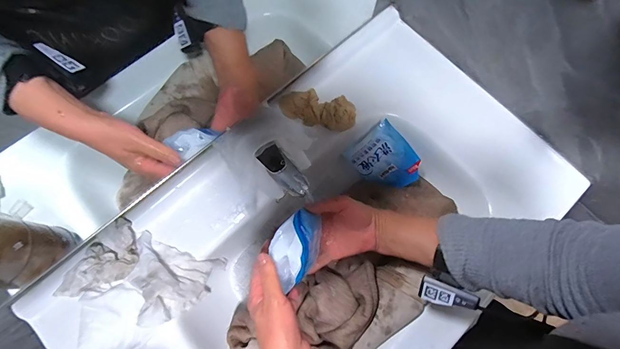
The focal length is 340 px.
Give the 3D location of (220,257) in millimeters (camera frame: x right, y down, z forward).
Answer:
(-152, 141, 585)

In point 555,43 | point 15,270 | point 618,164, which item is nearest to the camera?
point 15,270

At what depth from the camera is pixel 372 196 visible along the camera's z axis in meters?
0.624

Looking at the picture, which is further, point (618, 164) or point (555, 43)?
point (618, 164)

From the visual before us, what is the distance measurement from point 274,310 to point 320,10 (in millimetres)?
559

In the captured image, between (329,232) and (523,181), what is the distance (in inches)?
14.20

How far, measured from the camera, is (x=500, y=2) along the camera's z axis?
50.0 centimetres

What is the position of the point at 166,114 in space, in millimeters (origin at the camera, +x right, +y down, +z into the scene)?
(-246, -102, 589)

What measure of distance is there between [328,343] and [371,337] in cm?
6.4

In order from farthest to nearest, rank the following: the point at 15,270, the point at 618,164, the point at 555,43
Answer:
1. the point at 618,164
2. the point at 555,43
3. the point at 15,270

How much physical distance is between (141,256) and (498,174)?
59.4cm

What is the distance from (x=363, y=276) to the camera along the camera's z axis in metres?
0.536

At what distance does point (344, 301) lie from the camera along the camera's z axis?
0.511 meters

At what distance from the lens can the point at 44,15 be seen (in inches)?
18.55

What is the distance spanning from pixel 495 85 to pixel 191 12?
1.705 ft

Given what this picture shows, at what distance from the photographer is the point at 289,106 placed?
0.593 metres

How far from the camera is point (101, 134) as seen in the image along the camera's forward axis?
16.14 inches

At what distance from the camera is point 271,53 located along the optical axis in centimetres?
63.9

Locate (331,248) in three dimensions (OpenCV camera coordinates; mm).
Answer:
(31, 109, 509)

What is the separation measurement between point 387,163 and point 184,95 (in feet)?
1.268

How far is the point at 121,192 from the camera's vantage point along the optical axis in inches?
23.40

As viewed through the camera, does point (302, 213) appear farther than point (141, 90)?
No

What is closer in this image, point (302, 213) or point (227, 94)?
point (302, 213)
